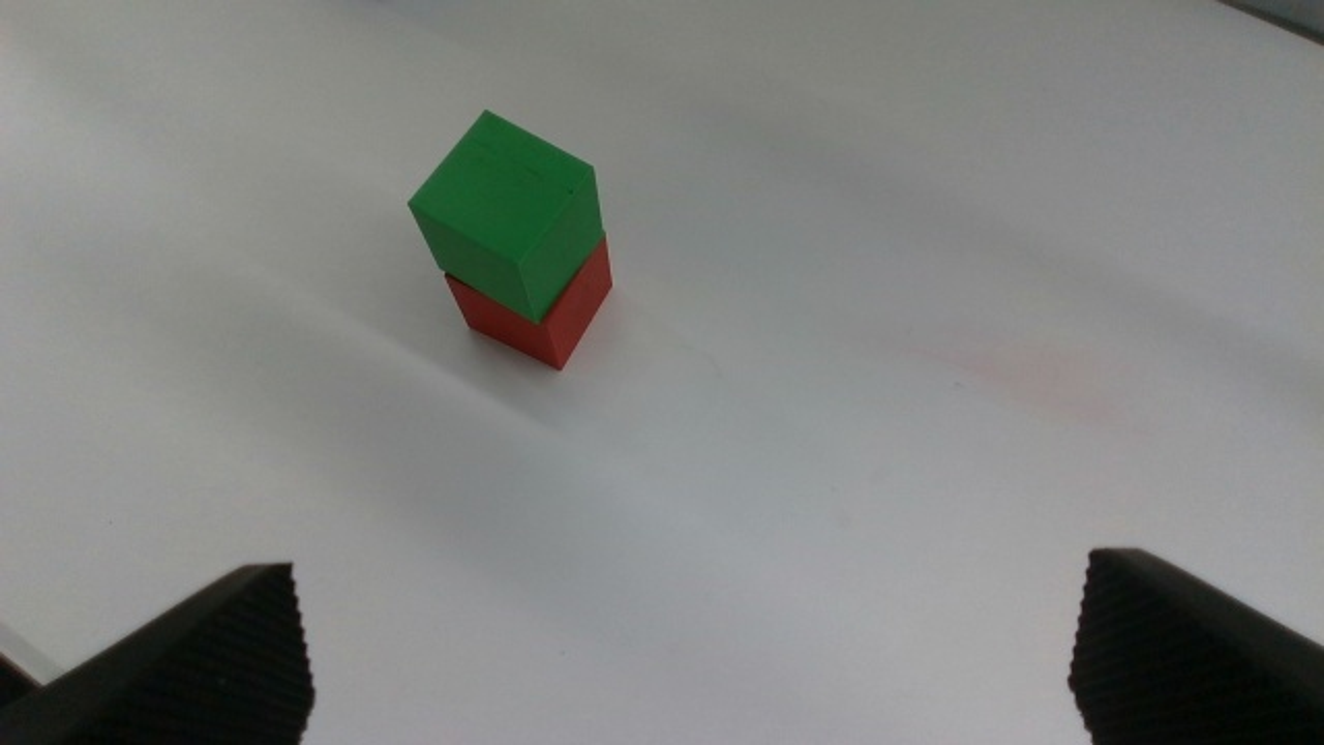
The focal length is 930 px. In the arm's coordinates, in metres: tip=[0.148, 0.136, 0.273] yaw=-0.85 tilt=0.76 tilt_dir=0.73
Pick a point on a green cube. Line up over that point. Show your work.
Green cube: at (503, 205)
Where the gripper would land: (686, 724)
Error right in the picture ≈ -0.068 m
Error up in the picture ≈ 0.169 m
Picture right, in the arm's axes = (cos(yaw), sin(yaw)) = (cos(-0.85), sin(-0.85)) = (0.660, -0.751)
Picture up, in the arm's axes = (-sin(yaw), cos(yaw)) = (0.751, 0.660)
Move = error right × picture right + error up × picture up = -0.068 × (0.660, -0.751) + 0.169 × (0.751, 0.660) = (0.082, 0.163) m
Target = tip + move = (0.148, 0.136) + (0.082, 0.163) = (0.230, 0.299) m
Length of the move = √(0.082² + 0.163²) = 0.182 m
Lined up already (within 0.02 m)? 0.182 ≥ 0.02, so no
